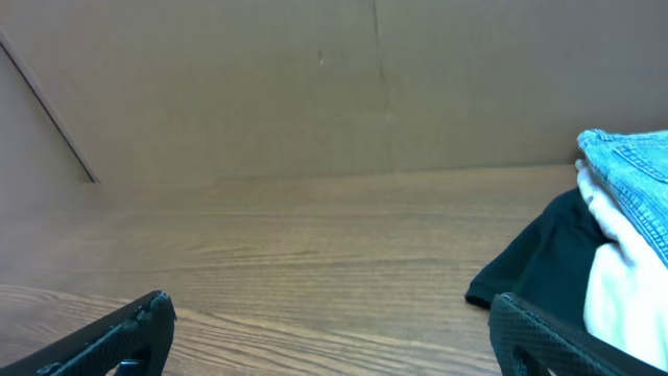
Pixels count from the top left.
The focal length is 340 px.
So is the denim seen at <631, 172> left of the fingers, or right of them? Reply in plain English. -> That's right.
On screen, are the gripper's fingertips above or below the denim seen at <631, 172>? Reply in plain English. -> In the picture, the gripper's fingertips are below the denim seen at <631, 172>.
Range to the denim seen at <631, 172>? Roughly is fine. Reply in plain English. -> Close to 14 inches.
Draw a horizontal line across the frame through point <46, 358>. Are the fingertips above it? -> Yes.
